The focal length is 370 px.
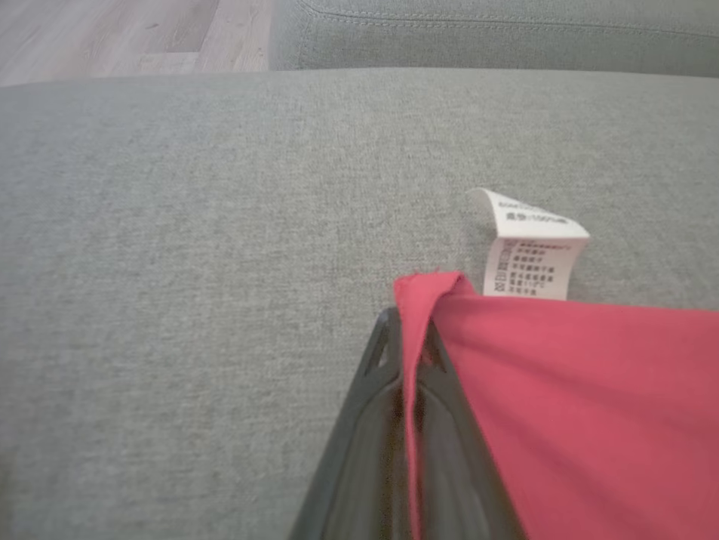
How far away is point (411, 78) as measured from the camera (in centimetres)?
20.2

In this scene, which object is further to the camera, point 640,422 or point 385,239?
point 385,239

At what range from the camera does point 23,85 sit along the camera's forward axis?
8.26 inches

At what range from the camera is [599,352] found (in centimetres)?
9.6

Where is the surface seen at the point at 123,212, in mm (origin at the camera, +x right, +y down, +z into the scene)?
(-83, -20, 139)

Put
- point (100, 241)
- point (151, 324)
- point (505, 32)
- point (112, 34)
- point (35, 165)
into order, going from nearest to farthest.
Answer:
point (151, 324) → point (100, 241) → point (35, 165) → point (505, 32) → point (112, 34)

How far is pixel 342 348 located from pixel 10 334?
0.10m

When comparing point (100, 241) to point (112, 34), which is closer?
point (100, 241)

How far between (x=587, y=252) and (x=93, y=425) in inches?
5.89

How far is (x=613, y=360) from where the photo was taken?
0.09m

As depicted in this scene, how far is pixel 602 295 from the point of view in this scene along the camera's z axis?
10.5 centimetres

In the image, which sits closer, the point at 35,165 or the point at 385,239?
the point at 385,239

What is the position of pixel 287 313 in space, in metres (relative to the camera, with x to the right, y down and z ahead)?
(-0.020, 0.013, 0.109)

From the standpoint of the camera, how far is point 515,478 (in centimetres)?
7.9

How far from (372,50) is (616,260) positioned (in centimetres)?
29.9

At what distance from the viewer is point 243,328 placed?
0.11m

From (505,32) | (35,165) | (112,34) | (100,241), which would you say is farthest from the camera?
(112,34)

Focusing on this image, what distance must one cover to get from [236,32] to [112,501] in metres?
1.16

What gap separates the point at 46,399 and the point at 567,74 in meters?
0.27

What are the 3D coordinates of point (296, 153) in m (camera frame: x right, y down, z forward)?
(-0.025, -0.047, 0.154)

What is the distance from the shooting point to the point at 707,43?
32.6cm

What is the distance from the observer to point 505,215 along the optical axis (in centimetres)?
10.4

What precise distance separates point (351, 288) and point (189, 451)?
0.06m
